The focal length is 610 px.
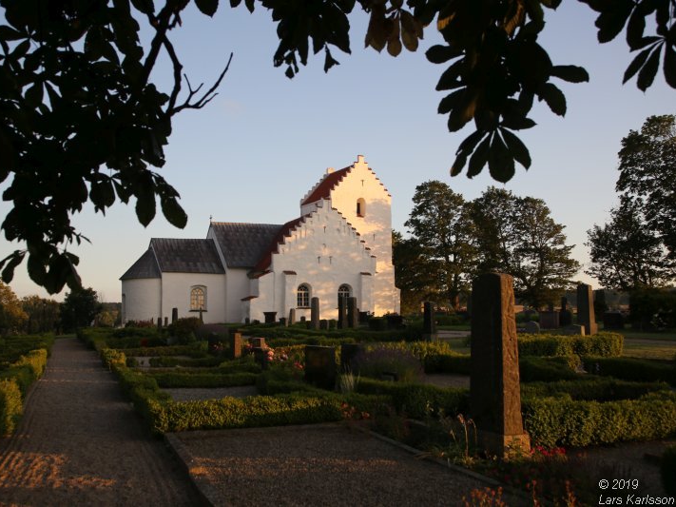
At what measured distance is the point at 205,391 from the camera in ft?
39.2

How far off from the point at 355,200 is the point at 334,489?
1540 inches

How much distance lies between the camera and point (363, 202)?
4441cm

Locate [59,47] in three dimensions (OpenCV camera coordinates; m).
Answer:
(-1.29, -0.95, 2.76)

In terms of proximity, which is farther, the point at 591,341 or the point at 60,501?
the point at 591,341

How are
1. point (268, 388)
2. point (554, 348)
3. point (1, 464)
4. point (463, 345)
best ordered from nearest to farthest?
point (1, 464), point (268, 388), point (554, 348), point (463, 345)

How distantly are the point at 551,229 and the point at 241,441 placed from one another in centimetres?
4103

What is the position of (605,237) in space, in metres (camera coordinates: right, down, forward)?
(16.07, -0.97, 36.90)

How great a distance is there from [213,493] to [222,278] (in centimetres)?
3462

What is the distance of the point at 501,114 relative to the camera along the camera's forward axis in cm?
217

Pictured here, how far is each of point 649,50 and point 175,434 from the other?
7.03 m

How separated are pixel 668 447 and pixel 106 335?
929 inches

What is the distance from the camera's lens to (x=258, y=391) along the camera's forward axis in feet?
37.9

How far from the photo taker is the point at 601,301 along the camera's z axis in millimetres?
30998

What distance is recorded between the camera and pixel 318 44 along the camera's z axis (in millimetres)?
3086

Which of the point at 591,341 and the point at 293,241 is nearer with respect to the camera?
the point at 591,341

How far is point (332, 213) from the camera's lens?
39816 millimetres

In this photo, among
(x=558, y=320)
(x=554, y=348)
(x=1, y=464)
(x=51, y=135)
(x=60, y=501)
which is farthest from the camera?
(x=558, y=320)

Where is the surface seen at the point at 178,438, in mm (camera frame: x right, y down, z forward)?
(-1985, 2292, 7478)

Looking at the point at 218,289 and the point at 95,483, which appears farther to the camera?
the point at 218,289

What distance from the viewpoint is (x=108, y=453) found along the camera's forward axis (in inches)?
276

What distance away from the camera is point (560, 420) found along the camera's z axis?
7255mm

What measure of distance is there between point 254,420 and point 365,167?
37476 mm
